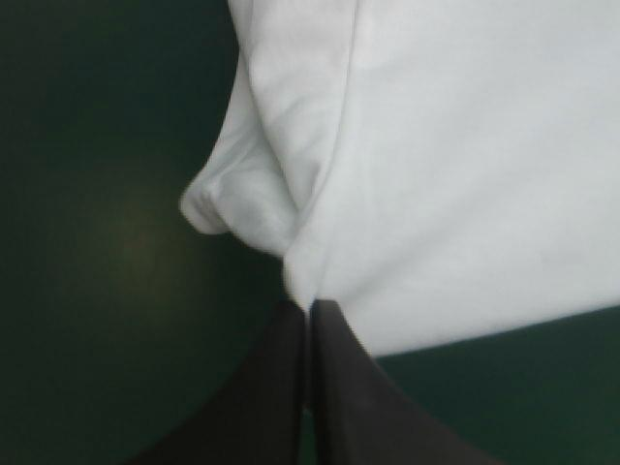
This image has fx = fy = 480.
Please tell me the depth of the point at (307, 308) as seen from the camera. approximately 11.1 cm
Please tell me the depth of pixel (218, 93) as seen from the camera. approximately 20.8 cm
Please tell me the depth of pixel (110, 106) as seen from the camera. approximately 20.9 cm
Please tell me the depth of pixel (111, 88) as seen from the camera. approximately 21.0 cm
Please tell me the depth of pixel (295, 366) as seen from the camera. approximately 8.8 cm
